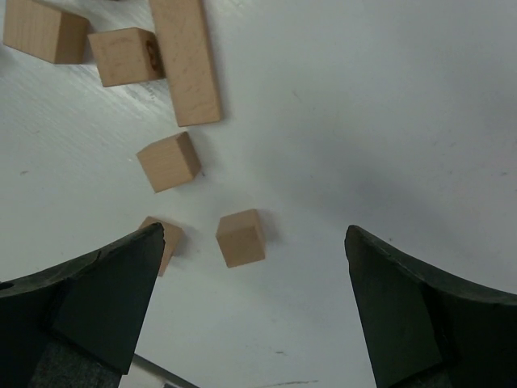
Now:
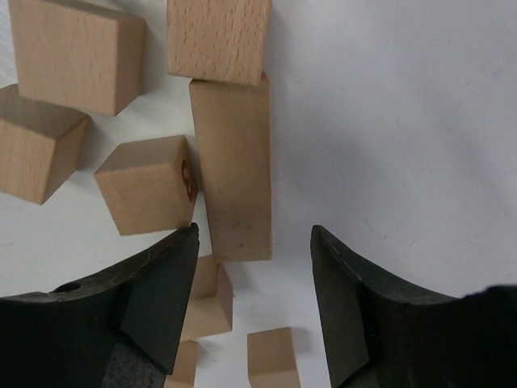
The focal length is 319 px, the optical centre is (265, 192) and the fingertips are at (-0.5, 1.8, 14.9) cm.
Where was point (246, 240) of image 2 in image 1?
[198, 100]
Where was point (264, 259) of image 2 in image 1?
[215, 121]
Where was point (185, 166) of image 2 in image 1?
[149, 45]
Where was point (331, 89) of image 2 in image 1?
out of view
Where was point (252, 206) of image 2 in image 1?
[198, 70]
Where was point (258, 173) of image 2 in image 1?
[198, 42]
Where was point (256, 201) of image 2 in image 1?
[200, 66]
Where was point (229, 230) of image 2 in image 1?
[184, 93]
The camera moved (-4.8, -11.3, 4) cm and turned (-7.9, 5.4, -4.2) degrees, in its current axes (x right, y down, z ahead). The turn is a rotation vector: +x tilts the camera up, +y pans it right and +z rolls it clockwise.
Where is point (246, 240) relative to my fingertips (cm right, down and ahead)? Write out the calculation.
In image 1: (198, 100)
Lens distortion: small
With the camera's turn undone = (198, 100) rotated by (7.9, -5.4, 4.2) degrees = (171, 41)
Disparity in y = 41 - 240 = -199 px
Pixels from centre = 41 - 192 = -151 px
Depth = (focal length * move down - pixels from centre * move ahead) / disparity = (319 * (-11.3) - (-151) * 4) / (-199) = (-3604.7 - (-604)) / (-199) = -3000.7 / (-199) = 15.1 cm
Right of the camera = (x - centre x) * depth / focal length = (246 - 265) * 15.1 / 319 = -0.9 cm
Down from the camera = (y - centre y) * depth / focal length = (240 - 192) * 15.1 / 319 = 2.3 cm
Offset = (right, down, depth) - fingertips = (-0.9, 2.3, 15.1) - (-0.5, 1.8, 14.9) = (-0.4, 0.5, 0.2) cm
Is that point where the fingertips would close? yes
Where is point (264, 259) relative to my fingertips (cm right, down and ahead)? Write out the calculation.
In image 1: (215, 121)
Lens distortion: small
With the camera's turn undone = (215, 121) rotated by (7.9, -5.4, 4.2) degrees = (188, 66)
Disparity in y = 66 - 259 = -193 px
Pixels from centre = 66 - 192 = -126 px
Depth = (focal length * move down - pixels from centre * move ahead) / disparity = (319 * (-11.3) - (-126) * 4) / (-193) = (-3604.7 - (-504)) / (-193) = -3100.7 / (-193) = 16.1 cm
Right of the camera = (x - centre x) * depth / focal length = (264 - 265) * 16.1 / 319 = -0.1 cm
Down from the camera = (y - centre y) * depth / focal length = (259 - 192) * 16.1 / 319 = 3.4 cm
Offset = (right, down, depth) - fingertips = (-0.1, 3.4, 16.1) - (-0.5, 1.8, 14.9) = (0.4, 1.6, 1.2) cm
Is that point where the fingertips would close? no
